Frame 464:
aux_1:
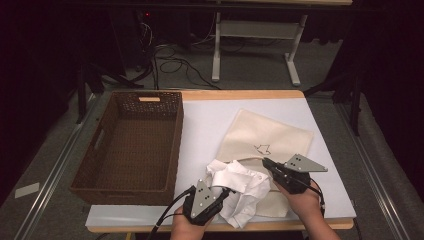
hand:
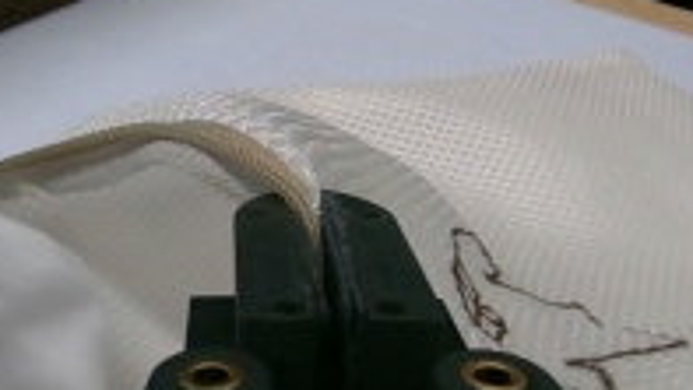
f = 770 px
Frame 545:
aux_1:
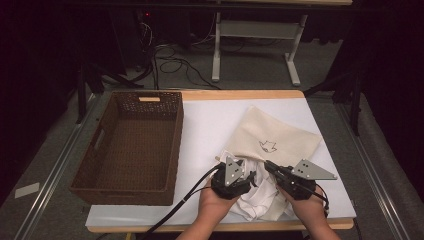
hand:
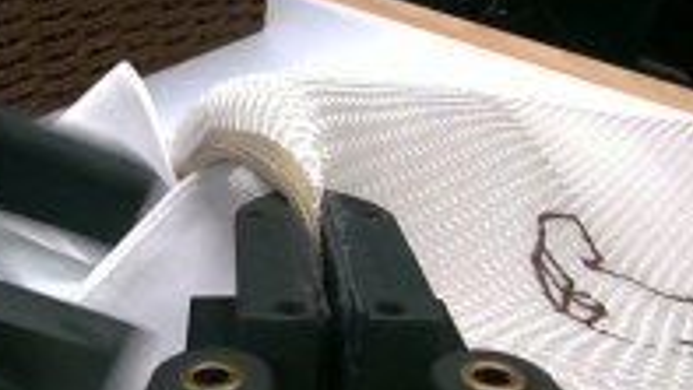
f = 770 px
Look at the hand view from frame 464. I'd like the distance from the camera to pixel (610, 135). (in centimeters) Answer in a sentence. Pixel (610, 135) sits 32.0 centimeters from the camera.
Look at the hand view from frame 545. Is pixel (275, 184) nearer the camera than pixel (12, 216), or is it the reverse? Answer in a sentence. For pixel (275, 184) versus pixel (12, 216), closer to the camera is pixel (275, 184).
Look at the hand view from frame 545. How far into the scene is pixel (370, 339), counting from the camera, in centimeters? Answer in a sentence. In camera coordinates, pixel (370, 339) has a depth of 7.8 centimeters.
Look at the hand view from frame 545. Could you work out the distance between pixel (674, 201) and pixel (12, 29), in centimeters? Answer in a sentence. The direct distance between pixel (674, 201) and pixel (12, 29) works out to 28.7 centimeters.
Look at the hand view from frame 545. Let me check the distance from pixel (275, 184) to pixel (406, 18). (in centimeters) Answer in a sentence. Measured in 3D, the distance from pixel (275, 184) to pixel (406, 18) is 42.5 centimeters.
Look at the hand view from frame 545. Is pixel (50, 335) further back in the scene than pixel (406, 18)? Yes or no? No
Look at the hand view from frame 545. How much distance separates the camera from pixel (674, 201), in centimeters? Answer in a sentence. The depth of pixel (674, 201) is 28.3 centimeters.
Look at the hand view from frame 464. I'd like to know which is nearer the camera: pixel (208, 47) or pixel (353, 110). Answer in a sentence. Looking at pixel (208, 47) and pixel (353, 110), what sits nearer the lens is pixel (353, 110).
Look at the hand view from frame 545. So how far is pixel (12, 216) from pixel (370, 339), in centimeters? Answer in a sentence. Between pixel (12, 216) and pixel (370, 339), the distance is 11.2 centimeters.
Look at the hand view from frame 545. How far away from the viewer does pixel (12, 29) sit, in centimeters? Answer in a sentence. Looking through the camera, pixel (12, 29) is about 34.3 centimeters away.
